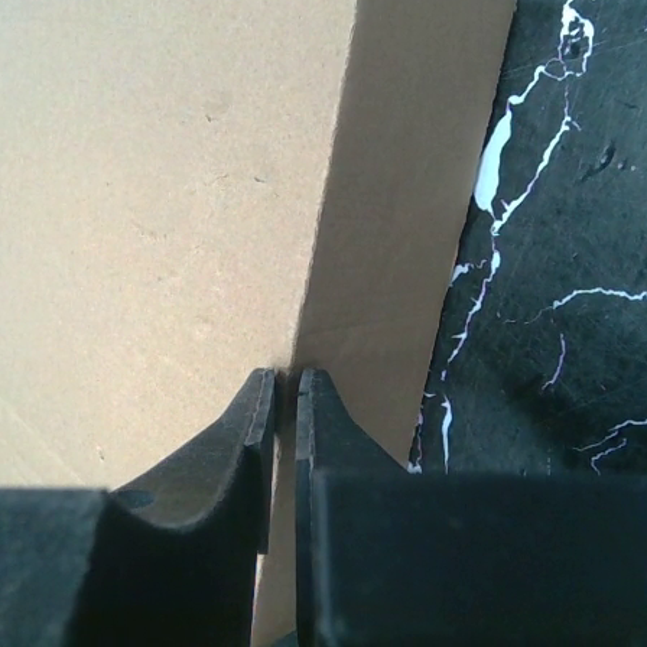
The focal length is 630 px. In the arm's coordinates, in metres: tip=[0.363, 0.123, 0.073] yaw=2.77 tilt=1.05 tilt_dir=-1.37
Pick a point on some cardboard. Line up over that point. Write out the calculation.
Cardboard: pixel (211, 117)
Going straight down, the gripper lands at: (368, 368)
Gap right in the picture ≈ -0.022 m
Gap up in the picture ≈ 0.064 m
Picture right, in the arm's axes = (cos(yaw), sin(yaw)) = (cos(2.77), sin(2.77)) = (-0.932, 0.363)
Picture up, in the arm's axes = (-sin(yaw), cos(yaw)) = (-0.363, -0.932)
Move = gap right × picture right + gap up × picture up = -0.022 × (-0.932, 0.363) + 0.064 × (-0.363, -0.932) = (-0.003, -0.068) m
New position = tip + move = (0.363, 0.123) + (-0.003, -0.068) = (0.360, 0.055) m
Distance to move = √((-0.003)² + (-0.068)²) = 0.068 m
Lined up already (within 0.02 m)? 0.068 ≥ 0.02, so no
